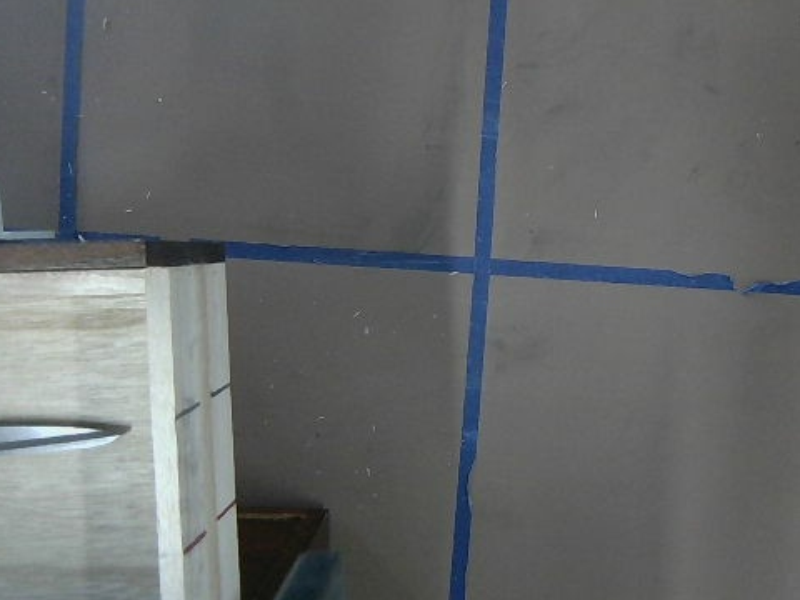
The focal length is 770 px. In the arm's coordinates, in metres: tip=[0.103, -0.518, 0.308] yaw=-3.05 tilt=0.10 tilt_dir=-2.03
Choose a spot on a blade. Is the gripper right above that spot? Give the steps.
Blade: at (15, 439)
Spot straight below the gripper: (516, 366)
Error right in the picture ≈ -0.228 m
Error up in the picture ≈ -0.012 m
Picture right, in the arm's axes = (cos(yaw), sin(yaw)) = (cos(-3.05), sin(-3.05)) = (-0.996, -0.091)
Picture up, in the arm's axes = (-sin(yaw), cos(yaw)) = (0.091, -0.996)
Move = error right × picture right + error up × picture up = -0.228 × (-0.996, -0.091) + (-0.012) × (0.091, -0.996) = (0.226, 0.033) m
New position = tip + move = (0.103, -0.518) + (0.226, 0.033) = (0.329, -0.485) m
Distance to move = √(0.226² + 0.033²) = 0.228 m
Lined up (within 0.02 m)? 0.228 ≥ 0.02, so no
